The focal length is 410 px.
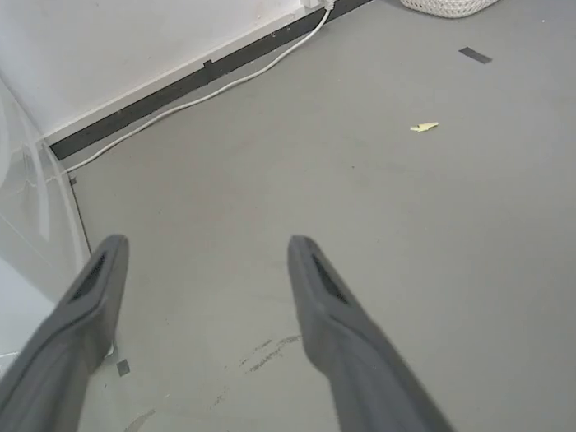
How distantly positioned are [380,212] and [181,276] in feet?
1.028

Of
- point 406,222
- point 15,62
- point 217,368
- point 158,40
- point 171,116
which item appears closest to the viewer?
point 217,368

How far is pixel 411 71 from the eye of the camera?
842mm

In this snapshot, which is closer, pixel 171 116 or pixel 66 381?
pixel 66 381

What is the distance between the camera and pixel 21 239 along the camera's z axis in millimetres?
378

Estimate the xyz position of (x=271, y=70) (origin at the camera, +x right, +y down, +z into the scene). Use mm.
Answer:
(-39, -327, 923)

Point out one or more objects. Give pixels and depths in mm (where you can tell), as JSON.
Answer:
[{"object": "dark tape strip", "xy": [474, 54], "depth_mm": 841}, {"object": "white cable", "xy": [198, 102]}, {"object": "yellow scrap", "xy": [422, 127], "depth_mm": 739}]

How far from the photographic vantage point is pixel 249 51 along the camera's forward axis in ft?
3.031

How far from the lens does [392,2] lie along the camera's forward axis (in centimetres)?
101.8

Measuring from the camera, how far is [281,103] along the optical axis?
842 millimetres

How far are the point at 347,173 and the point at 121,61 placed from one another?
51.1 cm

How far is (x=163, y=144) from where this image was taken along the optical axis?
0.818 m

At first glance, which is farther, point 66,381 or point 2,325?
point 2,325

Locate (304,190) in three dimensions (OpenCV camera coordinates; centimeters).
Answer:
(2.5, -4.2, 68.7)

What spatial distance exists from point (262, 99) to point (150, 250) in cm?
40.7

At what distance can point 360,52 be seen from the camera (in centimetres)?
91.2

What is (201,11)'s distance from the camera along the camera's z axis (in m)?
0.819

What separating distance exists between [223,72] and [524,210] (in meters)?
0.640
